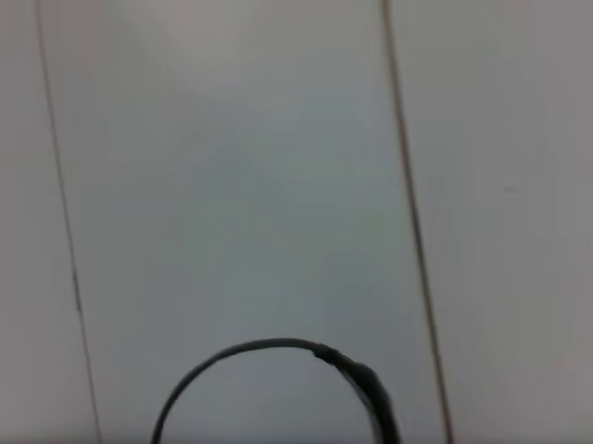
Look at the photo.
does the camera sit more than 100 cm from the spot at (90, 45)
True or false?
False
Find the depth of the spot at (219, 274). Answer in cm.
55.7 cm
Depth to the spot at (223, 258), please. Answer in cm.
55.4 cm
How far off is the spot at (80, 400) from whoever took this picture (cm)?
63.8 cm
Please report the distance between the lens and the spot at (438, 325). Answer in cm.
47.5 cm
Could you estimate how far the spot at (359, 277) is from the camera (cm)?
49.9 cm
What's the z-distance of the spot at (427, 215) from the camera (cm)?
47.2 cm
